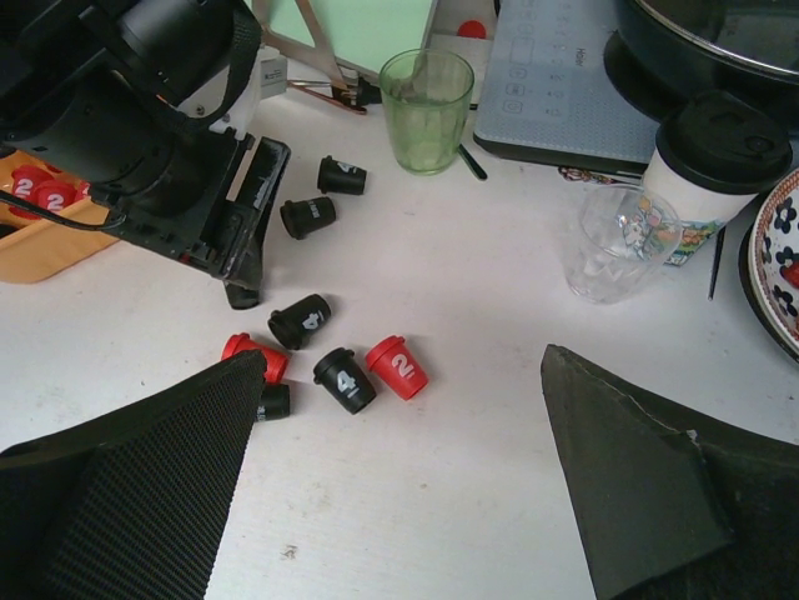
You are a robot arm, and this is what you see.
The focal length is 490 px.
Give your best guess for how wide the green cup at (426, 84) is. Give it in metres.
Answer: 0.071 metres
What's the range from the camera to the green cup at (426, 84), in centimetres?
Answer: 46.4 centimetres
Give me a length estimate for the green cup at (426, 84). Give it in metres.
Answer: 0.110 metres
